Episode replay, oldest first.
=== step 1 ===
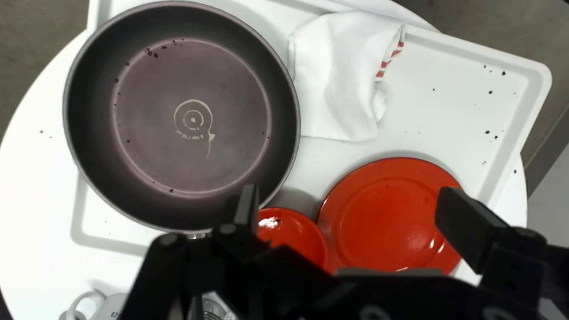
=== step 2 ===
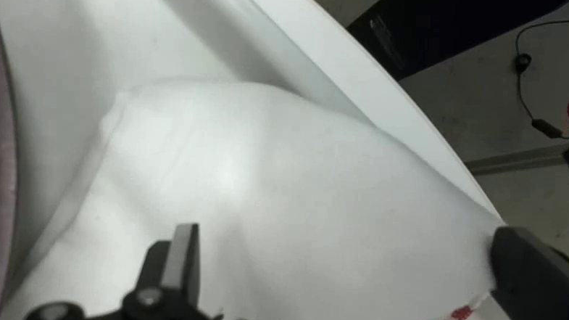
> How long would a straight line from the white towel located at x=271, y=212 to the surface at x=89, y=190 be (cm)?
7.6
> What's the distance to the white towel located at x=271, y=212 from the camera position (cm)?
18.6
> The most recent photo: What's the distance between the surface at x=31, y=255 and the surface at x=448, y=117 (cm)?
114.2
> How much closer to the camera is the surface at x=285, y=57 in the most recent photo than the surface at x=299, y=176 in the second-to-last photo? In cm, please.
29.5
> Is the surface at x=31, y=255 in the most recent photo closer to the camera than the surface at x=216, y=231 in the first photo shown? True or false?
false
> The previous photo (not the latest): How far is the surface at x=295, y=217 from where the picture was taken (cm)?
51.4
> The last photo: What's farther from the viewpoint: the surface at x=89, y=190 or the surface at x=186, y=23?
surface at x=186, y=23
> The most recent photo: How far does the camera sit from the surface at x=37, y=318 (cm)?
10.2
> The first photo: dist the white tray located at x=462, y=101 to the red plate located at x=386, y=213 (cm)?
21.0
